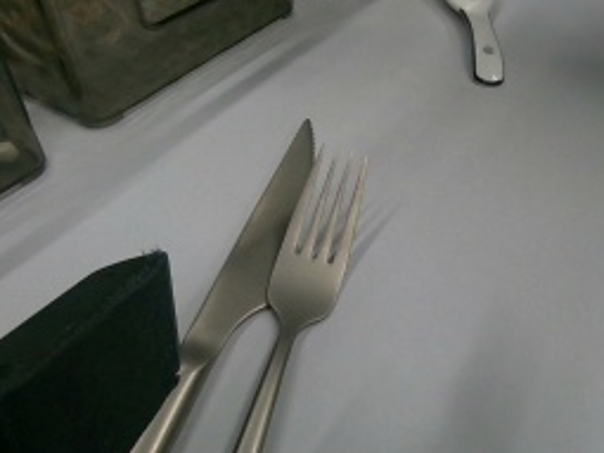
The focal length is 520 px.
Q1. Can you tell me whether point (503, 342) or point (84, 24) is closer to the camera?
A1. point (503, 342)

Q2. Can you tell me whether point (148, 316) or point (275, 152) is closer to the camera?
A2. point (148, 316)

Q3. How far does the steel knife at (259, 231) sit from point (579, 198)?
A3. 5.4 inches

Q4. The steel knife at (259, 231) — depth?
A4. 7.6 inches

